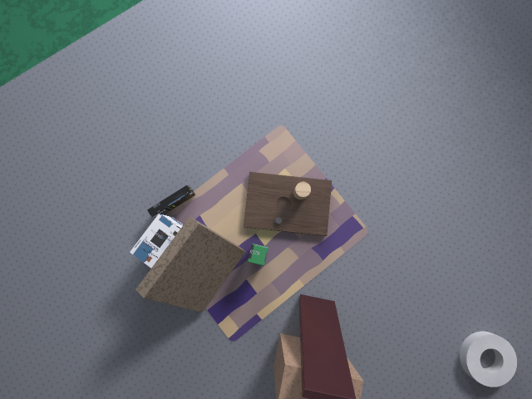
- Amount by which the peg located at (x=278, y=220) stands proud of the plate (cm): 0.6 cm
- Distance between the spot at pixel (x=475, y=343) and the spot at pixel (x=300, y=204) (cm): 30.6 cm
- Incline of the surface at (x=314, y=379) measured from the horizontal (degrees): 70 deg
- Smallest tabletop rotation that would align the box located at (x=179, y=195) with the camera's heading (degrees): 56 deg
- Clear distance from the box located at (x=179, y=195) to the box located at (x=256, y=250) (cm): 11.1 cm
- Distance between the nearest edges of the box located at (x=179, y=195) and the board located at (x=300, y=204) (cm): 7.6 cm
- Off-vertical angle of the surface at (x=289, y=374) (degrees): 90 deg
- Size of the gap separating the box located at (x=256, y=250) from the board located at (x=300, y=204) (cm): 2.2 cm
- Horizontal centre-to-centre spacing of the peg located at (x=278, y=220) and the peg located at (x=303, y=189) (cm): 5.2 cm
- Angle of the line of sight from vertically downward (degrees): 6 deg
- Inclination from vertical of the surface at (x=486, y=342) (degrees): 90 deg
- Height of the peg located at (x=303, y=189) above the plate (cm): 3.6 cm
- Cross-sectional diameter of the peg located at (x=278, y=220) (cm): 0.9 cm
